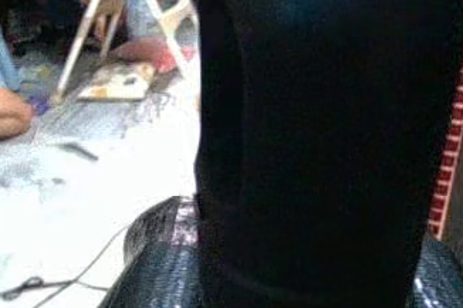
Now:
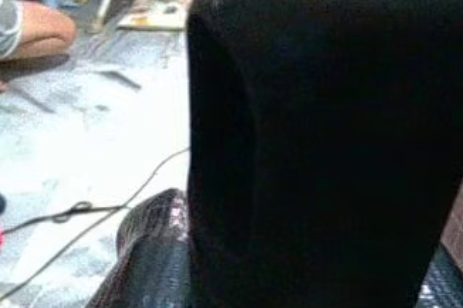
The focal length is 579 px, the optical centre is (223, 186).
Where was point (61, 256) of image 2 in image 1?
out of view
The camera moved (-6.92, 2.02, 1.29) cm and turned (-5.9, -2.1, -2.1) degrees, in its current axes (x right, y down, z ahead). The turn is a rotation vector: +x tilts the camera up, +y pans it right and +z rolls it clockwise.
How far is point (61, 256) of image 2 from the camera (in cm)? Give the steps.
Match in image 1: out of view, so can't triangulate
Depth by eye ~ 127.7 cm
